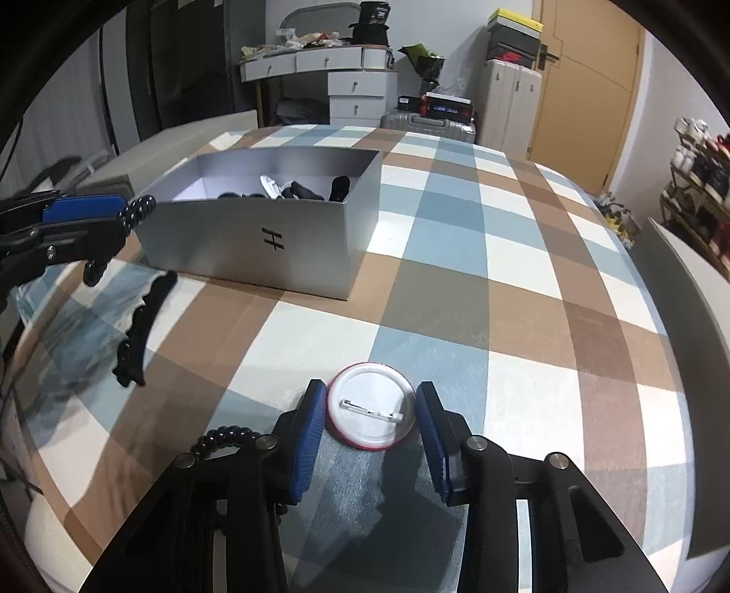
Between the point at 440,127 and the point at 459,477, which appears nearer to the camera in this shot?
the point at 459,477

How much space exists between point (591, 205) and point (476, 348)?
0.388 m

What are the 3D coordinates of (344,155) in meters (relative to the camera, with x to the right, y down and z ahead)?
(-0.021, -0.121, 0.186)

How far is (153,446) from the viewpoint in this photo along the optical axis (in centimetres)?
9.9

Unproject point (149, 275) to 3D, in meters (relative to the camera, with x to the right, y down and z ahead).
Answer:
(-0.189, -0.035, 0.180)

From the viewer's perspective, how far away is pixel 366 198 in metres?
0.158

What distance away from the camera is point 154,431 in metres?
0.105

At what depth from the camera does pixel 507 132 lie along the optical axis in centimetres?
113.8

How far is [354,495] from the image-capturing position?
99mm

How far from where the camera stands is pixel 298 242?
0.458ft

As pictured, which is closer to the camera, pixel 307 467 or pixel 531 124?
pixel 307 467

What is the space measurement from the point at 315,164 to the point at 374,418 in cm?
18.7

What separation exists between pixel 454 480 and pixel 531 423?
0.263 feet

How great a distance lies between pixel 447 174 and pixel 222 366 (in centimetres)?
32.2

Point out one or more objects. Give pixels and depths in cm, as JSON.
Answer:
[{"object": "checked table", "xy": [456, 282], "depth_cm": 18.2}, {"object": "silver box", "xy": [274, 242], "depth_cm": 14.2}]

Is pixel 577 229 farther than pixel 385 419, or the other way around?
pixel 577 229

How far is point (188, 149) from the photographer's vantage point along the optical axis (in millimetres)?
362

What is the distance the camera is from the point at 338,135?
0.425 metres
